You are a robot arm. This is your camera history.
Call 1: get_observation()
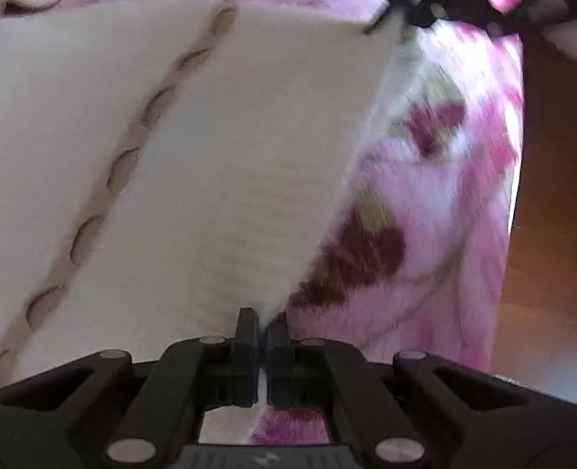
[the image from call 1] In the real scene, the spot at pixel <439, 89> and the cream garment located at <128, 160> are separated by fifteen centimetres, point to point.
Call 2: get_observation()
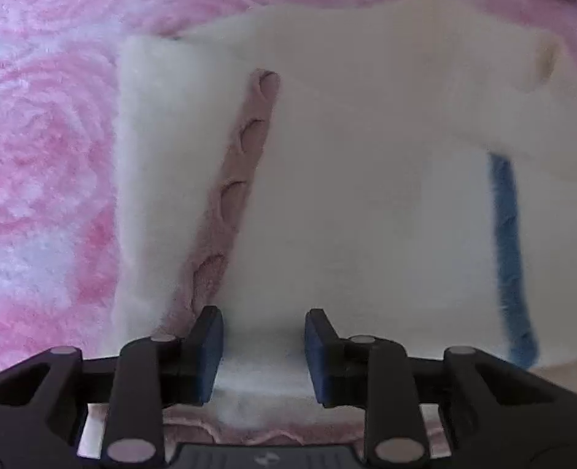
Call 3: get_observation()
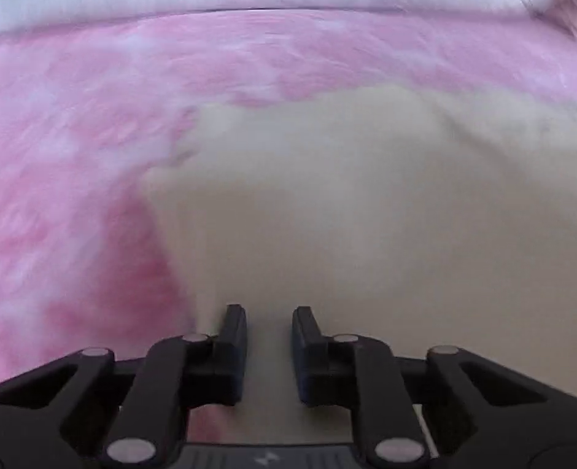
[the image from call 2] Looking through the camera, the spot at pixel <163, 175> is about seventeen centimetres away.
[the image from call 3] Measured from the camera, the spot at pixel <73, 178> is twenty-nine centimetres away.
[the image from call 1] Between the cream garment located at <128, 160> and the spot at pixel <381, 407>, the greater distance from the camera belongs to the cream garment located at <128, 160>.
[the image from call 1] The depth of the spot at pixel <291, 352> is eleven centimetres.
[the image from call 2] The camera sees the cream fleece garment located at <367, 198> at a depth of nineteen centimetres.
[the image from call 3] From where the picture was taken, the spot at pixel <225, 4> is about fifty-nine centimetres away.
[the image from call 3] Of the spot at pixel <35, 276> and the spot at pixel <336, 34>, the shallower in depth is the spot at pixel <35, 276>.
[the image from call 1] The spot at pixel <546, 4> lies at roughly eighteen centimetres from the camera.
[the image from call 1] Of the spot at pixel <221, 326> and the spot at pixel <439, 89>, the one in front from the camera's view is the spot at pixel <221, 326>.
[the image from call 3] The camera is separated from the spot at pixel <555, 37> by seventy-five centimetres.
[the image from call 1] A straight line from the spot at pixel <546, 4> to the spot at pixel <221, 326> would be twenty-one centimetres long.
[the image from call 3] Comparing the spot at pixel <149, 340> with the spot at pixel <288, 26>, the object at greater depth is the spot at pixel <288, 26>.
